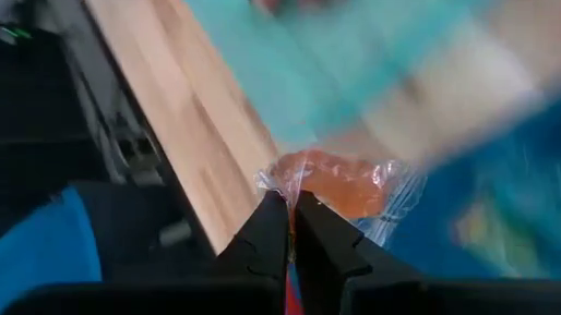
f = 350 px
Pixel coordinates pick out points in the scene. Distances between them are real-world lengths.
Checking: how far is the spot at 99,57 from the spot at 187,85?
Answer: 21.2 cm
Find the depth of the spot at 109,76.
Answer: 48.9 cm
Calculate the distance from the spot at 109,76 to the spot at 148,150.
Answer: 14.8 cm
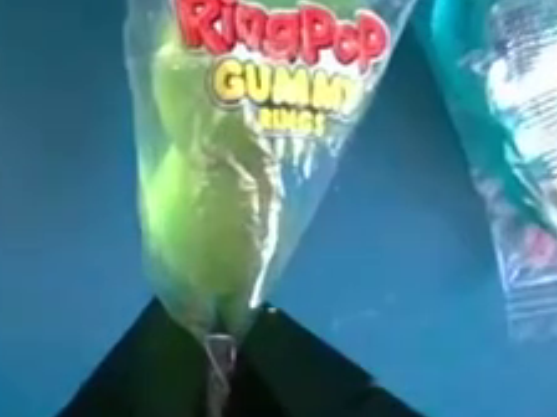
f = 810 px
Checking: how far is the triangular green candy packet at 252,117 from the spot at 322,170?
Answer: 1.1 cm
Find the depth of the triangular green candy packet at 252,117.
Answer: 8.9 cm
Calculate the distance from the spot at 128,256 to the spot at 197,209.
Answer: 4.8 cm
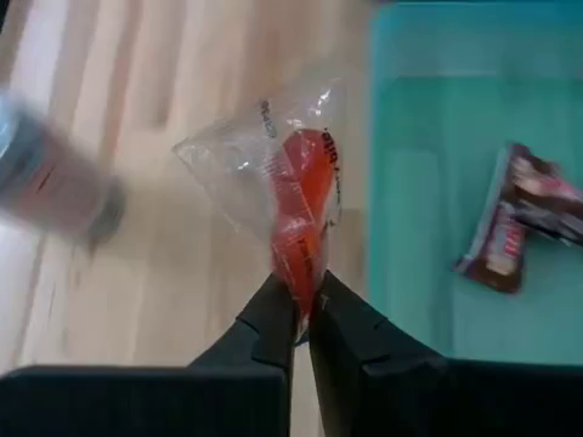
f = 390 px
Checking: how far is the red candy at 301,219 from the spot at 131,183?
Answer: 25.6 cm
Find the depth of the red candy at 301,219.
Answer: 9.4 cm
Calculate the distance from the spot at 16,45 to the spot at 91,109.
Answer: 11.3 cm
